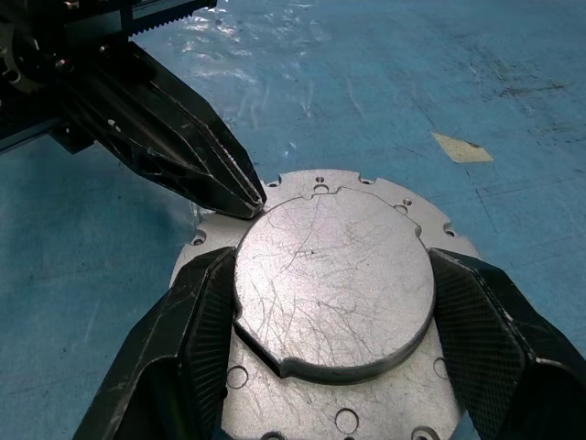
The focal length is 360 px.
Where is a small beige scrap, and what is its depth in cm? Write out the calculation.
Location: (462, 151)
Edge pixels: (440, 145), (492, 161)
Size in the image = √((492 - 440)² + (161 - 145)²) = 54 px
True size ≈ 2.8 cm
Distance from the camera = focal length · true size / size in the image = 360 · 2.8 / 54 = 18.7 cm
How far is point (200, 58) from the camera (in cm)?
25.4
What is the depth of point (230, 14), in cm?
29.9
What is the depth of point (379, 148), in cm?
19.9
